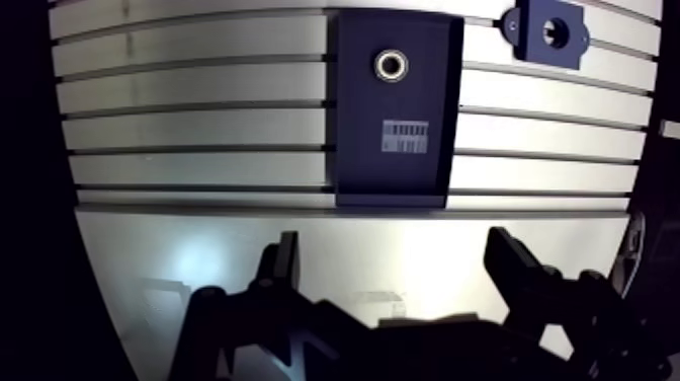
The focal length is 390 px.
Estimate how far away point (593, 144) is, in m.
0.413
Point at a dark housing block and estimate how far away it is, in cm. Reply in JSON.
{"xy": [547, 32], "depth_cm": 36.3}
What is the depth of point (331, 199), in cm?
45.4
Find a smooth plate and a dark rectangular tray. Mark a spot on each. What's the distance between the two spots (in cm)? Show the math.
Smooth plate: pixel (334, 243), depth ≈ 46.8 cm
Dark rectangular tray: pixel (395, 162), depth ≈ 42.7 cm
Offset across the image ≈ 11.6 cm
Depth offset = 46.8 − 42.7 = 4.1 cm
Total distance = √(offset across the image² + depth offset²) = √(11.6² + 4.1²) = 12.3 cm
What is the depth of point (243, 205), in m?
0.461
